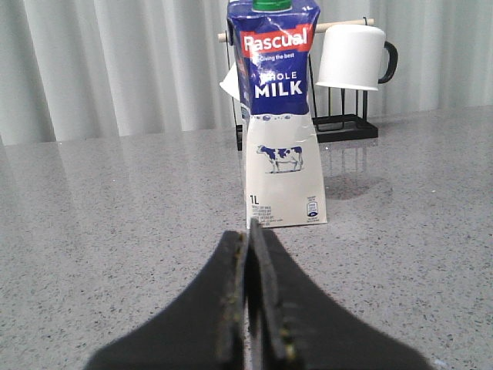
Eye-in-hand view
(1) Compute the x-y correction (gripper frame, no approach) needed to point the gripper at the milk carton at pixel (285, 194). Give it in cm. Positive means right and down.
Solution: 3.8, 6.7
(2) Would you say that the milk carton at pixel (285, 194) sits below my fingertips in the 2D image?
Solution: no
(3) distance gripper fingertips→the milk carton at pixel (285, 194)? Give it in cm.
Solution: 22.4
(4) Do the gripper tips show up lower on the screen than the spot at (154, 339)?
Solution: no
